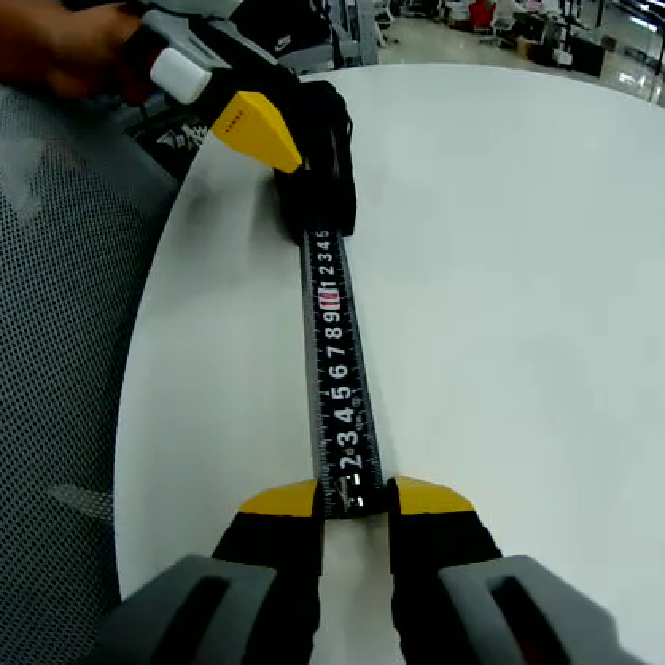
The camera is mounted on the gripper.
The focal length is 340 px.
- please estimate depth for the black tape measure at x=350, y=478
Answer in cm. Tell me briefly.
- The camera is separated from the black tape measure at x=350, y=478 by 11.0 centimetres.
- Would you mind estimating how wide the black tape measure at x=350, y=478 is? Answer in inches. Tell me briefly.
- The physical width of the black tape measure at x=350, y=478 comes out to 0.9 inches.
